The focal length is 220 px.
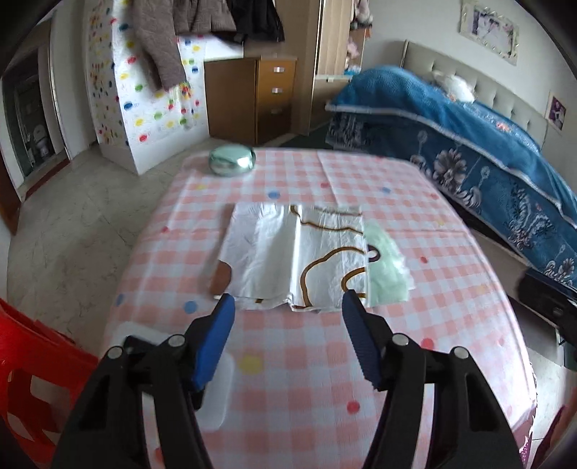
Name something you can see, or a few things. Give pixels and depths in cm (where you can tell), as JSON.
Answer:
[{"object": "flattened silver-white wrapper", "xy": [296, 253], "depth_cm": 19.0}, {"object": "red stool", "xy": [32, 379]}, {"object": "round green tin", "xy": [231, 162], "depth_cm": 27.7}, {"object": "blue-covered bed", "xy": [487, 152]}, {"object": "table", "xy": [415, 235], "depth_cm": 23.1}]

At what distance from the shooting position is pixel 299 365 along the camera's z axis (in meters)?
0.134

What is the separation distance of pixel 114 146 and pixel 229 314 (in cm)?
159.9

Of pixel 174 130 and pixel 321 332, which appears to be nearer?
pixel 321 332

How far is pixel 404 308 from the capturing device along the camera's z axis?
166 mm

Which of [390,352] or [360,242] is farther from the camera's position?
[360,242]

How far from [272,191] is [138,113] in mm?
1173

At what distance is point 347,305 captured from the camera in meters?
0.106

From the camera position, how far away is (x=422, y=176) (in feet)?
1.130

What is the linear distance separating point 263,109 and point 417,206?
1191mm

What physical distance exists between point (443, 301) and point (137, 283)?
28.7 centimetres

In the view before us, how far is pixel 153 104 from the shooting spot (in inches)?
34.94

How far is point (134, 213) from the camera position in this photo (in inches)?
33.73

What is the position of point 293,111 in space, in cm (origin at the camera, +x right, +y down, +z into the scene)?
(4.1, -92.8, 136.6)

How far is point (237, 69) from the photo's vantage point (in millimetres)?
959

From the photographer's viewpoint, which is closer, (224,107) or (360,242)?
(360,242)

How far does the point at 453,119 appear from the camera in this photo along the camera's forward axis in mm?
317

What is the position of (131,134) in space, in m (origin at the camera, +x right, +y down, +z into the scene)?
(-0.861, -0.598, 0.884)
